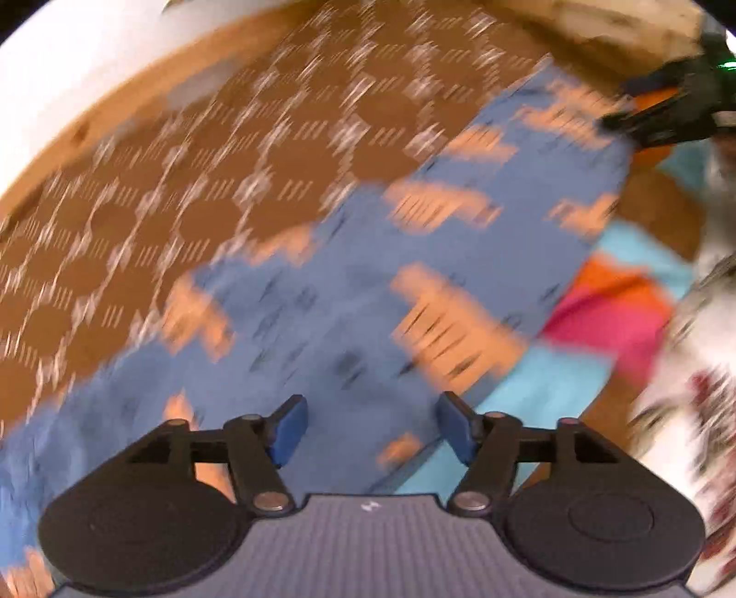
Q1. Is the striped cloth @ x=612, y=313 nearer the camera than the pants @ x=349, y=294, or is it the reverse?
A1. striped cloth

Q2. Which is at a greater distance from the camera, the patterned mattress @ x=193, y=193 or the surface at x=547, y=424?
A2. patterned mattress @ x=193, y=193

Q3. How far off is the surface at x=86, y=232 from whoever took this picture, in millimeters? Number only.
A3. 266

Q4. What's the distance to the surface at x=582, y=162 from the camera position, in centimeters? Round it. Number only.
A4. 21

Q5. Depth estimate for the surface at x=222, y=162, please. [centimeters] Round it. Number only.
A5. 29

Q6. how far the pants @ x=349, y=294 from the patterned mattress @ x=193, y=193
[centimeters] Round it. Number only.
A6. 20

